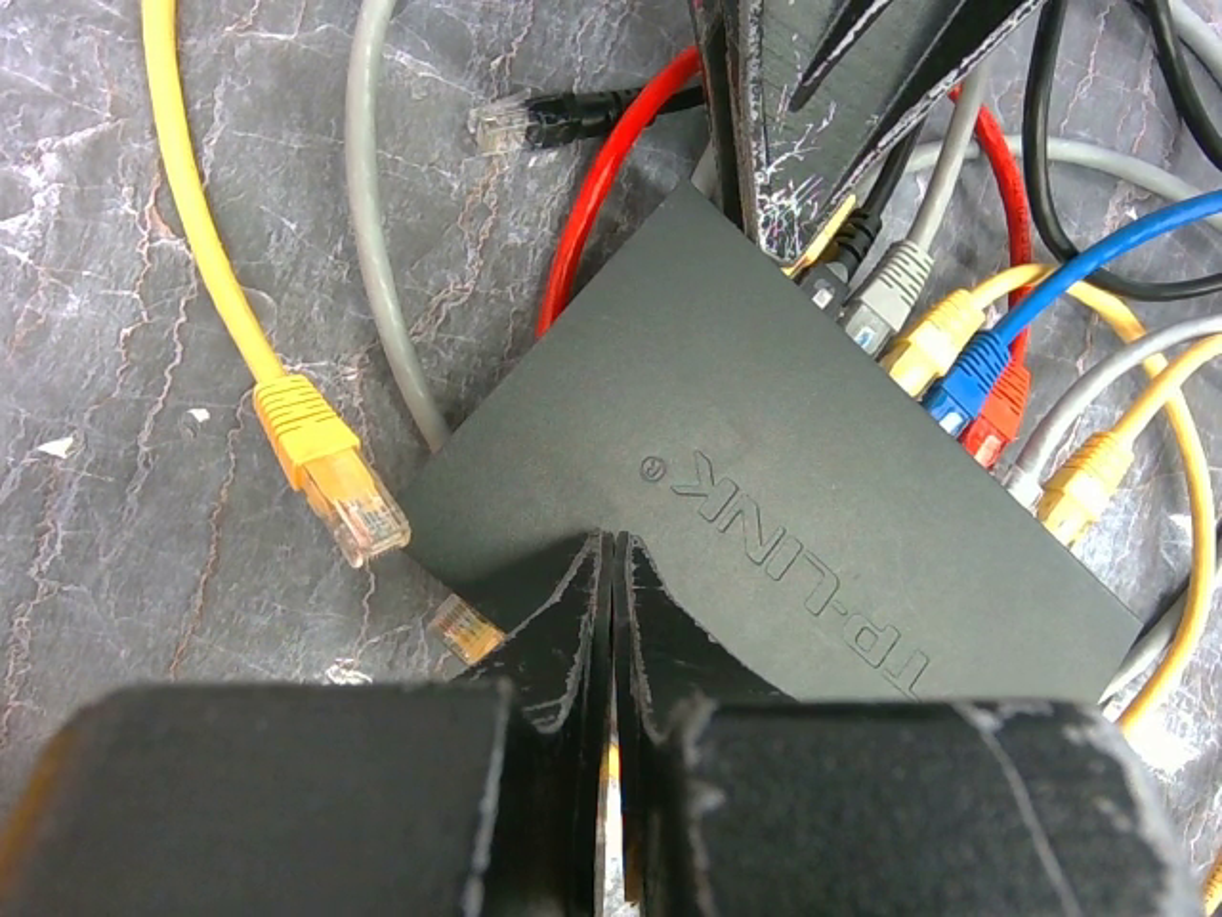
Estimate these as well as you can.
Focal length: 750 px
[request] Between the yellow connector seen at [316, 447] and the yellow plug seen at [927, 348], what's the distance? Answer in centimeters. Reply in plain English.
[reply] As the crow flies, the yellow connector seen at [316, 447] to the yellow plug seen at [927, 348] is 14.1 centimeters.
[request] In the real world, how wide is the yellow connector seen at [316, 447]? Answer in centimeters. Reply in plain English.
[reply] The real-world width of the yellow connector seen at [316, 447] is close to 1.4 centimeters.
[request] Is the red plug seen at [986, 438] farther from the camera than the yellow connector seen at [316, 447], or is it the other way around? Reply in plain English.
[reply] When the red plug seen at [986, 438] and the yellow connector seen at [316, 447] are compared by camera distance, the farther is the red plug.
